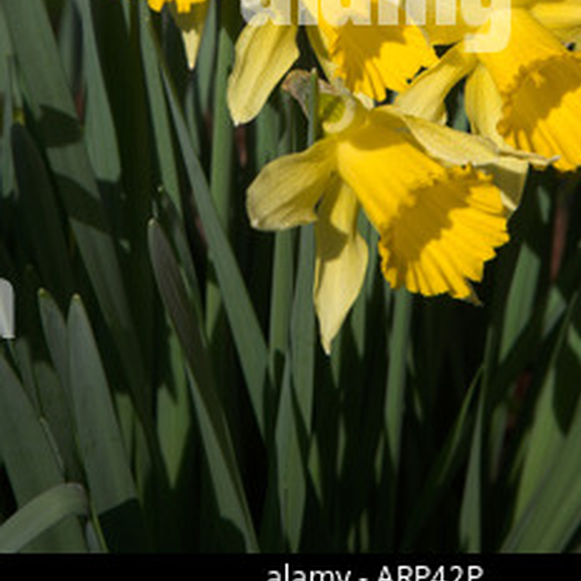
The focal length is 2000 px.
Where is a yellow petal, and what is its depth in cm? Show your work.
Pixel: (336, 261)
Opposite edges: (329, 351), (344, 184)
Apparent size = √((344 − 329)² + (351 − 184)²) = 168 px
Physical size ≈ 4.7 cm
Depth = focal length × physical size / apparent size = 2000 × 4.7 / 168 = 56.0 cm
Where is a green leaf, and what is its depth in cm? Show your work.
Pixel: (204, 401)
Opposite edges: (156, 224), (244, 549)
Apparent size = √((244 − 156)² + (549 − 224)²) = 337 px
Physical size ≈ 9.3 cm
Depth = focal length × physical size / apparent size = 2000 × 9.3 / 337 = 55.2 cm
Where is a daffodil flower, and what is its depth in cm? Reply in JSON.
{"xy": [537, 68], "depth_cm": 54.9}
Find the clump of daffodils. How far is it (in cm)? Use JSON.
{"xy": [396, 6], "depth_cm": 53.9}
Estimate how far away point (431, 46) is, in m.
0.549
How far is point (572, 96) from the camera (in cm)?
54.8
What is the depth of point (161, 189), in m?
0.575
